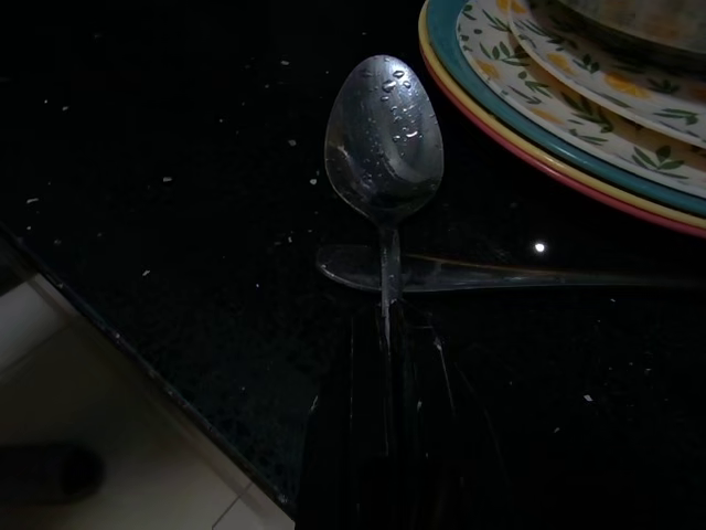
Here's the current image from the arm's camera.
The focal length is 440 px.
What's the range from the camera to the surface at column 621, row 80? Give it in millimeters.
182 millimeters.

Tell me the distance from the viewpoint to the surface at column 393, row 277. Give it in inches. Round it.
5 inches.

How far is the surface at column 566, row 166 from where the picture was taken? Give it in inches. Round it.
6 inches.

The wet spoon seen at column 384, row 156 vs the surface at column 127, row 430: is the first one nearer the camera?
Yes.

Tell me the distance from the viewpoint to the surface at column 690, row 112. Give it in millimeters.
172 millimeters.

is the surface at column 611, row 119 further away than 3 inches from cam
Yes.

